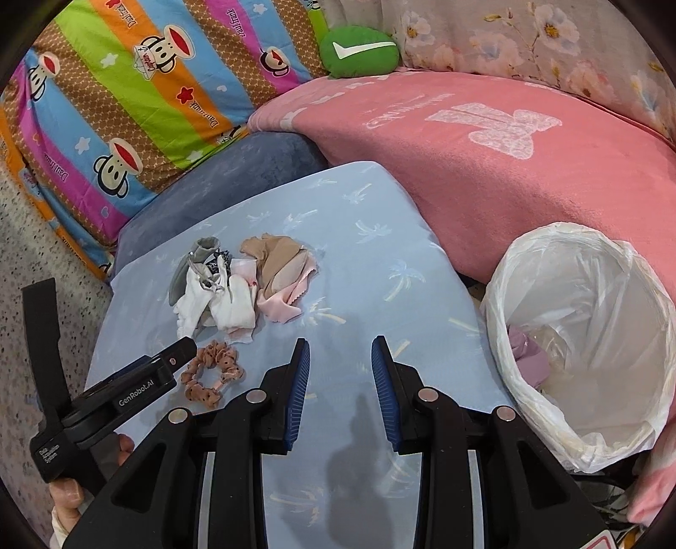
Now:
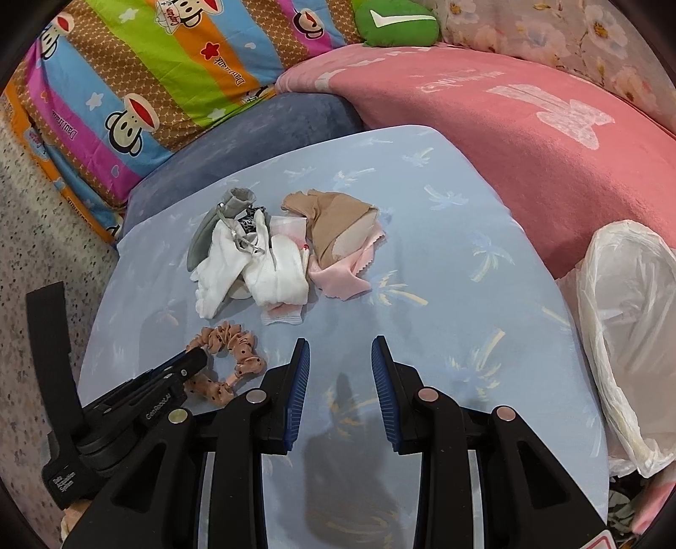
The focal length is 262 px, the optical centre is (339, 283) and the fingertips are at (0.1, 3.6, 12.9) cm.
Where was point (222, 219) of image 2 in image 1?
[191, 265]
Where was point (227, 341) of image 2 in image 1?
[215, 355]
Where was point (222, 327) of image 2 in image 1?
[211, 345]
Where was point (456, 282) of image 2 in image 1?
[372, 302]
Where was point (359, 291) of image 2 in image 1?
[294, 316]
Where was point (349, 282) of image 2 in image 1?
[284, 309]
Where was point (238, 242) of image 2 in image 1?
[204, 282]
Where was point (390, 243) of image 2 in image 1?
[322, 275]
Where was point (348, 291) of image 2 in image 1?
[286, 316]
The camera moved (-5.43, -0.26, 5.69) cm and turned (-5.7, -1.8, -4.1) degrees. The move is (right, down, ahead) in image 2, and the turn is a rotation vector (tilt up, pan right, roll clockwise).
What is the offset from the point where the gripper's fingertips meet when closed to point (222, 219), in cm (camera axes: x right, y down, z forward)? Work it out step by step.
Same point in image 1: (191, 265)
Lens distortion: too large to triangulate
Estimated depth ≈ 21.5 cm
Right of the camera ≈ -10.6 cm
Down from the camera ≈ -5.8 cm
From the fingertips = (right, down, depth) - fingertips = (-10.6, -5.8, 21.5) - (0.1, 3.6, 12.9) = (-10.7, -9.4, 8.6) cm
Would closing now pinch that exact spot? no
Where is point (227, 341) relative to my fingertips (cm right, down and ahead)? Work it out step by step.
Same point in image 1: (215, 355)
Lens distortion: too large to triangulate
Estimated depth ≈ 20.5 cm
Right of the camera ≈ -9.6 cm
Down from the camera ≈ 4.9 cm
From the fingertips = (right, down, depth) - fingertips = (-9.6, 4.9, 20.5) - (0.1, 3.6, 12.9) = (-9.7, 1.3, 7.6) cm
Would closing now pinch that exact spot? no
